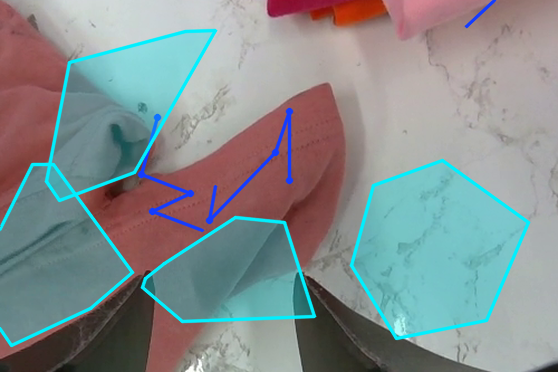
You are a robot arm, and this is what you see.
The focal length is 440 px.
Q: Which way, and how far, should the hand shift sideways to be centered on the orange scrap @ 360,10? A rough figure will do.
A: Right by 60 mm.
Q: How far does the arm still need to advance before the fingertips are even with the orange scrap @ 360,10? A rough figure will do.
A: Approximately 112 mm.
